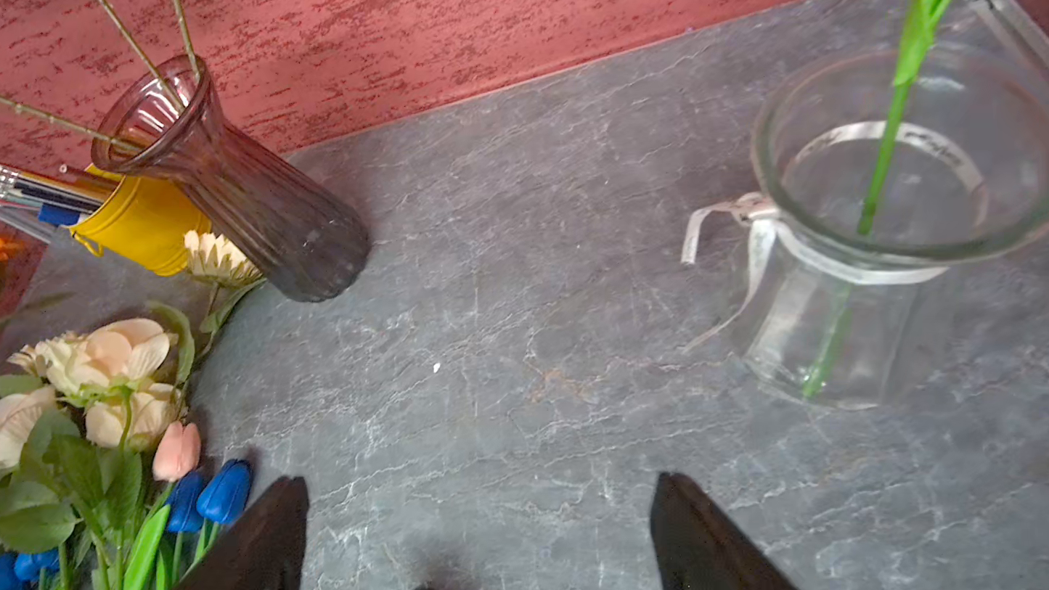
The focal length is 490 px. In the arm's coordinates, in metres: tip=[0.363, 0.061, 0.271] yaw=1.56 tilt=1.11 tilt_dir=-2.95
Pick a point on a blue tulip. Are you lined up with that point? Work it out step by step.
Blue tulip: at (222, 502)
Spot straight below the gripper: (637, 569)
Gap right in the picture ≈ -0.305 m
Gap up in the picture ≈ 0.042 m
Picture right, in the arm's axes = (cos(yaw), sin(yaw)) = (cos(1.56), sin(1.56)) = (0.011, 1.000)
Picture up, in the arm's axes = (-sin(yaw), cos(yaw)) = (-1.000, 0.011)
Move = gap right × picture right + gap up × picture up = -0.305 × (0.011, 1.000) + 0.042 × (-1.000, 0.011) = (-0.045, -0.305) m
New position = tip + move = (0.363, 0.061) + (-0.045, -0.305) = (0.318, -0.244) m
Distance to move = √((-0.045)² + (-0.305)²) = 0.308 m
Lined up (within 0.02 m)? 0.308 ≥ 0.02, so no
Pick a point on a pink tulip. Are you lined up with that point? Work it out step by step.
Pink tulip: at (178, 451)
Spot straight below the gripper: (637, 569)
Gap right in the picture ≈ -0.368 m
Gap up in the picture ≈ 0.082 m
Picture right, in the arm's axes = (cos(yaw), sin(yaw)) = (cos(1.56), sin(1.56)) = (0.011, 1.000)
Picture up, in the arm's axes = (-sin(yaw), cos(yaw)) = (-1.000, 0.011)
Move = gap right × picture right + gap up × picture up = -0.368 × (0.011, 1.000) + 0.082 × (-1.000, 0.011) = (-0.086, -0.367) m
New position = tip + move = (0.363, 0.061) + (-0.086, -0.367) = (0.277, -0.306) m
Distance to move = √((-0.086)² + (-0.367)²) = 0.377 m
Lined up (within 0.02 m)? 0.377 ≥ 0.02, so no
